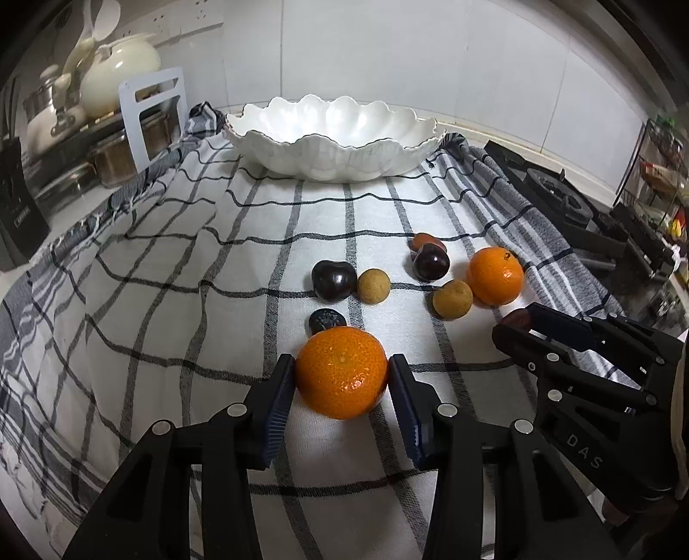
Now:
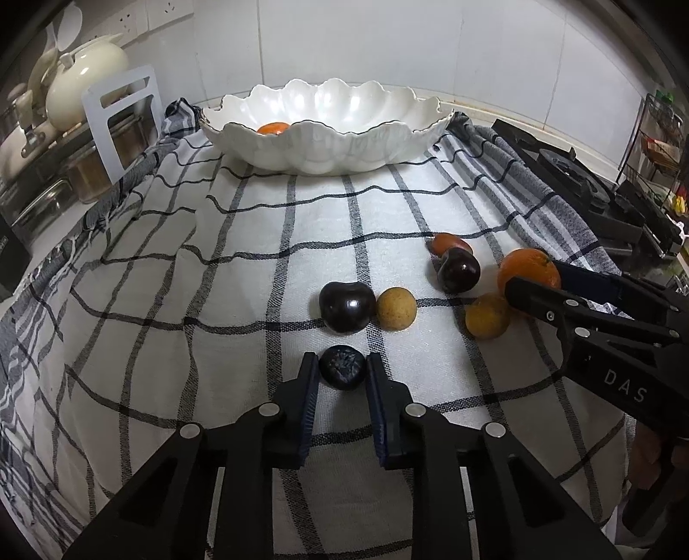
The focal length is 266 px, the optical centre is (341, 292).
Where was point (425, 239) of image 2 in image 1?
[407, 239]
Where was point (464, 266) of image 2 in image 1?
[435, 259]
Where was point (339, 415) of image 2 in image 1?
hidden
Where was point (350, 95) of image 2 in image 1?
[358, 113]
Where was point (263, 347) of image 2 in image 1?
[264, 307]
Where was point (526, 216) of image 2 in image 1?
[504, 226]
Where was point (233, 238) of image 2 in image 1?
[246, 226]
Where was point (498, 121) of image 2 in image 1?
[490, 142]
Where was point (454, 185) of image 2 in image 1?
[441, 197]
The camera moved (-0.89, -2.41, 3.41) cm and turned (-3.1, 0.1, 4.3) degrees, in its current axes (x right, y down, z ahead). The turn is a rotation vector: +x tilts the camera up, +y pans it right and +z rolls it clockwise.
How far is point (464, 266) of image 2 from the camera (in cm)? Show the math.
In image 1: (435, 259)
Lens distortion: too large to triangulate
Estimated depth ≈ 14.6 cm
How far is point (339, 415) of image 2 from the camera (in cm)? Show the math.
In image 1: hidden, so can't triangulate
Estimated depth ≈ 11.6 cm
